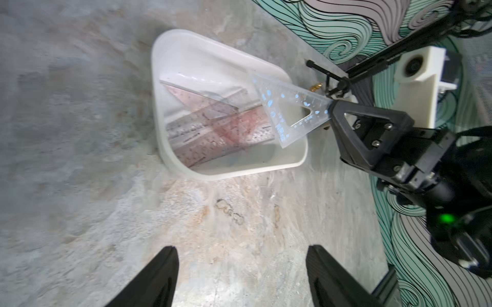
The TCP reaches the storage box near (159, 125) after a tool-frame translation of 7.6 cm to the left, 4.0 cm up and 9.1 cm forward.
